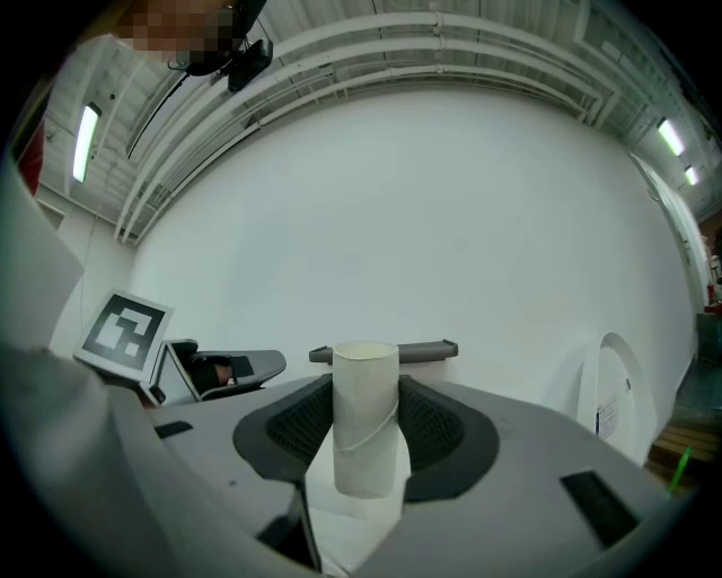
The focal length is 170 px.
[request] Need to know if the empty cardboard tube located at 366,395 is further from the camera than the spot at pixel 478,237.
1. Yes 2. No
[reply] 2. No
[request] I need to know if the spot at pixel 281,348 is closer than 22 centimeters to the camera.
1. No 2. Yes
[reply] 1. No
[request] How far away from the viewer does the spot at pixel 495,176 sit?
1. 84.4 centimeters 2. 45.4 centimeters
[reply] 2. 45.4 centimeters
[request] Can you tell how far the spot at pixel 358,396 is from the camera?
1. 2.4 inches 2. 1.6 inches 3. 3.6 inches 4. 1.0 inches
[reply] 3. 3.6 inches
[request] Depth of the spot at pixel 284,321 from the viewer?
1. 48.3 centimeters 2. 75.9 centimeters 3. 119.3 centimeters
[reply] 1. 48.3 centimeters
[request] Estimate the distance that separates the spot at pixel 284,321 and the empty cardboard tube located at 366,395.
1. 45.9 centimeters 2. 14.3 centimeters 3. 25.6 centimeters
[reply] 1. 45.9 centimeters
